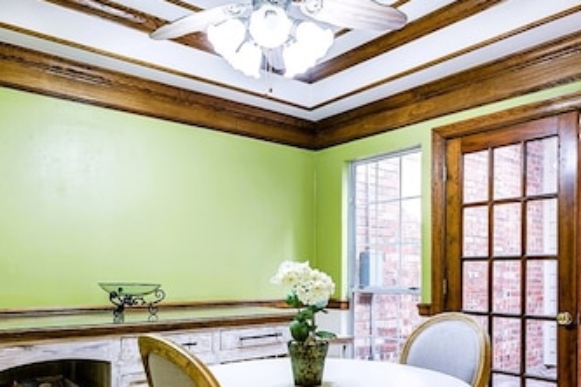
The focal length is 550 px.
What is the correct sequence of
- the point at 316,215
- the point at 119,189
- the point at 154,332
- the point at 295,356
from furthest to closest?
the point at 316,215, the point at 119,189, the point at 154,332, the point at 295,356

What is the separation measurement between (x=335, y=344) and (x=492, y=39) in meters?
2.08

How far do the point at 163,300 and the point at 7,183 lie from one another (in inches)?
46.8

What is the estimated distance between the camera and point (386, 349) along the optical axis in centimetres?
420

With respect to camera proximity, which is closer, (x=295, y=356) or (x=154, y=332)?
(x=295, y=356)

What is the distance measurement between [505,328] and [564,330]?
38cm

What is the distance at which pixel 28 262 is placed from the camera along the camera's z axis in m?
3.16

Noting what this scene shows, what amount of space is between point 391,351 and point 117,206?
229cm

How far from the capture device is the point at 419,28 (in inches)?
132

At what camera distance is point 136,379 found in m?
2.81

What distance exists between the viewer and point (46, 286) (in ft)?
10.5

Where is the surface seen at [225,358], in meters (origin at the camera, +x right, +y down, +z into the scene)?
(-0.38, 0.98, 3.17)

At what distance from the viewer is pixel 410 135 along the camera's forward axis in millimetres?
4002

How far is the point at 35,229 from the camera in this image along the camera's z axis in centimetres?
321

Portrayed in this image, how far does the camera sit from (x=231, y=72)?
12.7 feet

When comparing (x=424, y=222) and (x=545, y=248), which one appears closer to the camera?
(x=545, y=248)

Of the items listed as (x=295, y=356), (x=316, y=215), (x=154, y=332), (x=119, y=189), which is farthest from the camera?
(x=316, y=215)

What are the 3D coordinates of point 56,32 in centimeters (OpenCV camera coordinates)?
(-127, -86, 312)

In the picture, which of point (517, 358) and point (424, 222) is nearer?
point (517, 358)

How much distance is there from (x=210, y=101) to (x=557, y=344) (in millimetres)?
2761

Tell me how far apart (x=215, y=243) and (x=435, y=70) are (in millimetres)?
1891

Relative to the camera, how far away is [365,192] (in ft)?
14.7

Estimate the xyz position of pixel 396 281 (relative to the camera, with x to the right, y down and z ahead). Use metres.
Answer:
(0.81, 0.68, 4.17)
